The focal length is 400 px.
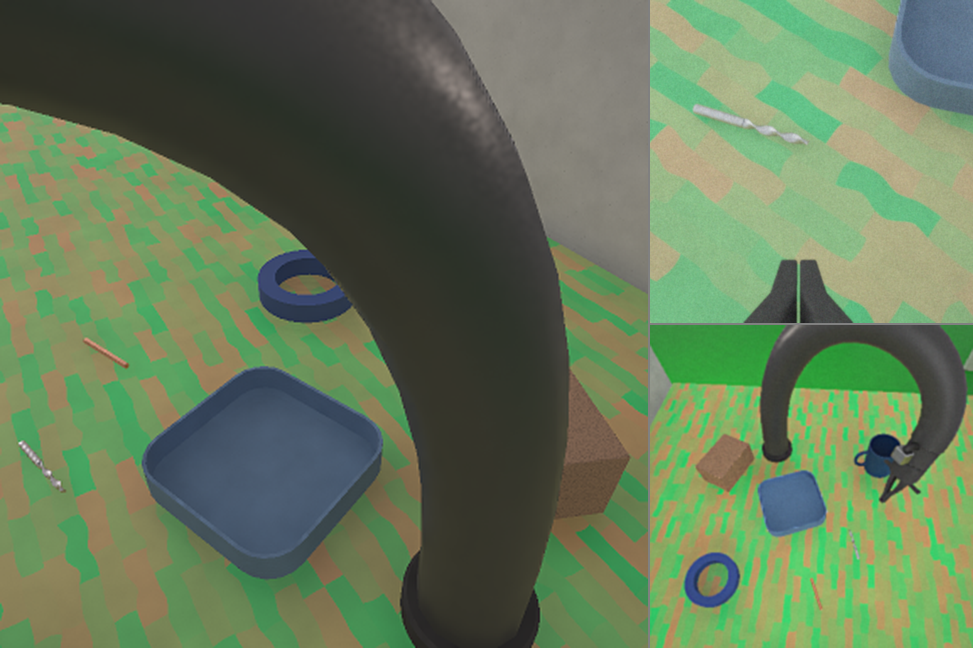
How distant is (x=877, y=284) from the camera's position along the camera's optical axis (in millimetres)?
212

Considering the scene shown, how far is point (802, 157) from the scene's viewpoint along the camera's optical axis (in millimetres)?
236

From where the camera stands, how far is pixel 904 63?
22.7 cm

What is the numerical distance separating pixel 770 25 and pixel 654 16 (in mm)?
81

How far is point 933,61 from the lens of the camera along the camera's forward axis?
0.25 m

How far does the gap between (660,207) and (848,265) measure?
111 millimetres

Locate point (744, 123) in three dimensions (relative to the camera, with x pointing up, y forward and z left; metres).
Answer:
(0.022, 0.240, 0.040)

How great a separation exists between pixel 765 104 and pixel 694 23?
0.08m

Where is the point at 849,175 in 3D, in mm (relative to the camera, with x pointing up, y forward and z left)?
(-8, 232, -21)

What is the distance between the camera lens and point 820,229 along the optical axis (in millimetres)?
222

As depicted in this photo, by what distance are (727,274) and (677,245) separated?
33 mm

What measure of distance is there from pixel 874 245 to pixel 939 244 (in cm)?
3.5

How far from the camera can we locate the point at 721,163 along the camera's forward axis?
0.24 metres

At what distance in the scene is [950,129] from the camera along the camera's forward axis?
23.9cm

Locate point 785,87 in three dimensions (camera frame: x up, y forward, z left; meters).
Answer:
(0.046, 0.252, 0.017)

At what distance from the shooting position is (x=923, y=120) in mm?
241

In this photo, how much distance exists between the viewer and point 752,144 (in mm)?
240
